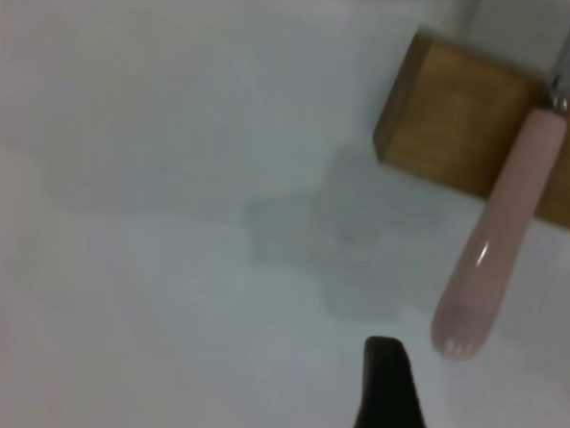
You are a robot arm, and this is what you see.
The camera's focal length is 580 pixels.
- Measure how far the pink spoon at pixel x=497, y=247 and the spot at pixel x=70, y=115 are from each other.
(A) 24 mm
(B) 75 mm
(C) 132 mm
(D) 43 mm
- C
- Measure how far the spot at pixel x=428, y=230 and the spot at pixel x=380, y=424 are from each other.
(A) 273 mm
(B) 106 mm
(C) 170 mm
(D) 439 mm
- B
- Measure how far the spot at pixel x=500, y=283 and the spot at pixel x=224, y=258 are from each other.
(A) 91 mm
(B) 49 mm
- A
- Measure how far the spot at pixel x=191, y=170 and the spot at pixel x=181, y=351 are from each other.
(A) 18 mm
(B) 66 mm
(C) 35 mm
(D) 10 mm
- B
